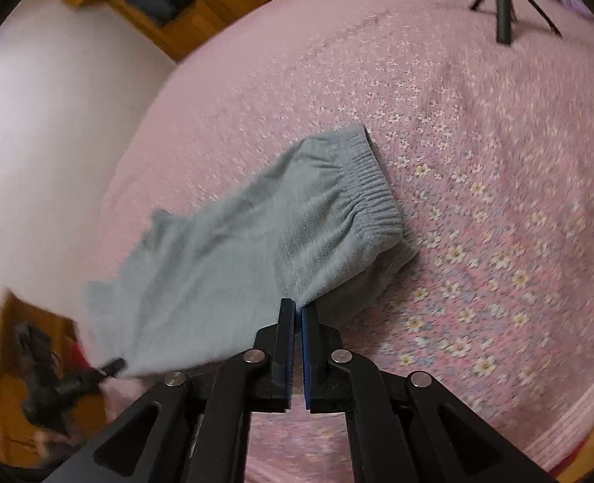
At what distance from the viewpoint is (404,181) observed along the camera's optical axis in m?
0.153

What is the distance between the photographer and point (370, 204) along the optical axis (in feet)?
0.431

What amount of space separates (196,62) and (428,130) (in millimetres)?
1066

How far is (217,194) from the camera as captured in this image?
26.5cm

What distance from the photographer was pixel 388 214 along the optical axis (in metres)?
0.124

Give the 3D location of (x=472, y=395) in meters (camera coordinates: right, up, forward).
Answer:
(0.085, -0.075, 0.086)

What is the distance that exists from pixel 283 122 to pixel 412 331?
23.5 cm

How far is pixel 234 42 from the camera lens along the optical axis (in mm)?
629

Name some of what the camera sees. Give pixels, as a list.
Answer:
- tripod (501, 3)

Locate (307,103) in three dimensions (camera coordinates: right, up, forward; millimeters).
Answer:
(11, 149, 250)

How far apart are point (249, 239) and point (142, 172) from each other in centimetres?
44.5

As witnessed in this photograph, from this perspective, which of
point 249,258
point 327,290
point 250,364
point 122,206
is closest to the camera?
point 250,364

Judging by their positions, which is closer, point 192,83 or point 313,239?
point 313,239

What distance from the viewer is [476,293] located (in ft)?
0.348

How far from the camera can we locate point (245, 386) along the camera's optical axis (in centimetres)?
6.5

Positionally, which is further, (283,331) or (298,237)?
(298,237)

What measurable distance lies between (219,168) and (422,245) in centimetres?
23.9

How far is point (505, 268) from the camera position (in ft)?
0.330
